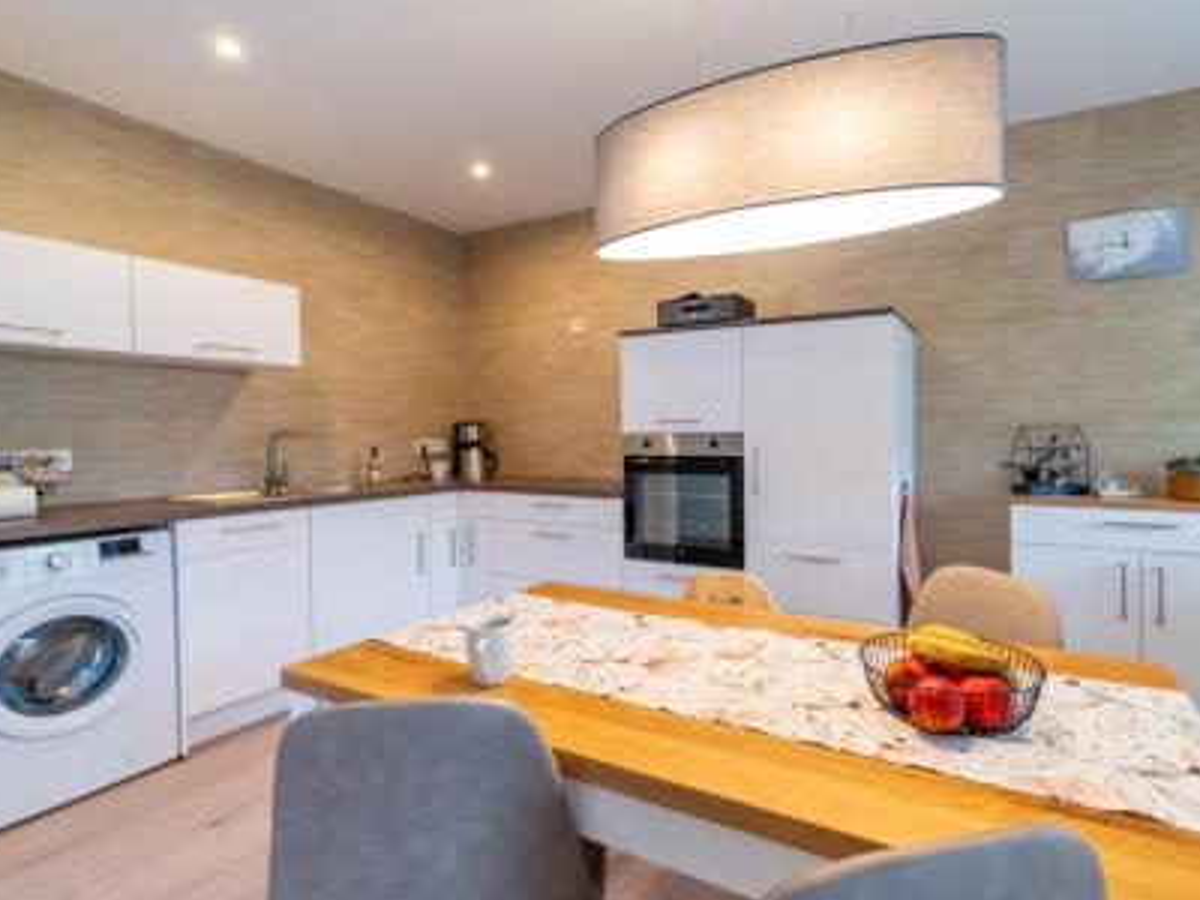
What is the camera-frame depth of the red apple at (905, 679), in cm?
105.3
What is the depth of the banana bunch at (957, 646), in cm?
102.8
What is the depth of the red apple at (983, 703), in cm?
96.7
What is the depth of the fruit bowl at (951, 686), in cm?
98.7
